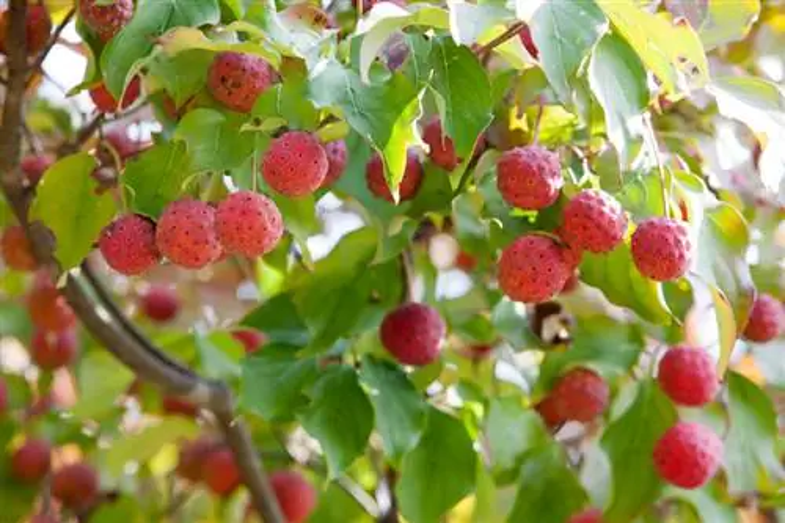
the pink fruit at (239, 79) width (real) (centimeters) = 2.2
the red round fruit at (533, 269) width (real) (centimeters) = 2.3
point-to-point distance the green leaf at (619, 91)–the red round fruit at (533, 269) (centimeters) = 7.3
